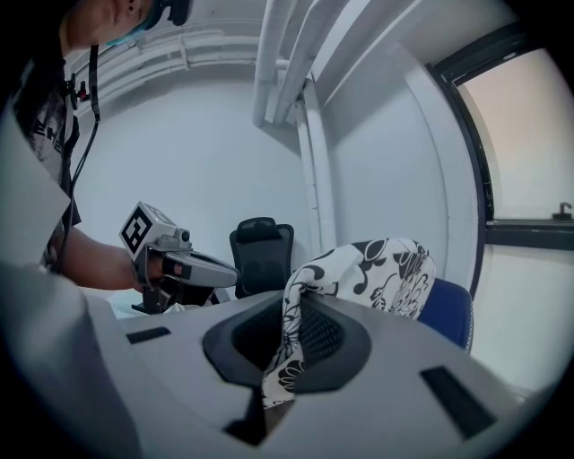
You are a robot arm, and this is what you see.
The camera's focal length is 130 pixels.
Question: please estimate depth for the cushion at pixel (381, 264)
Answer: ~10.3 centimeters

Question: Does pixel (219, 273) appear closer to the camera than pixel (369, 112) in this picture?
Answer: yep

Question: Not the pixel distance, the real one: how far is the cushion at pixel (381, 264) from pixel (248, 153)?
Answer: ~130.8 centimeters

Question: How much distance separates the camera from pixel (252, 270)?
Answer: ~98.3 centimeters

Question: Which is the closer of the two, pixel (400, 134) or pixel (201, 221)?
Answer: pixel (400, 134)

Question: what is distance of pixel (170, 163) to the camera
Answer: ~91.0 centimeters

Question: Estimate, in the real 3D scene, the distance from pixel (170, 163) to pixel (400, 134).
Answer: ~162.4 centimeters

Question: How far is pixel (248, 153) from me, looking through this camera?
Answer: ~111.1 centimeters

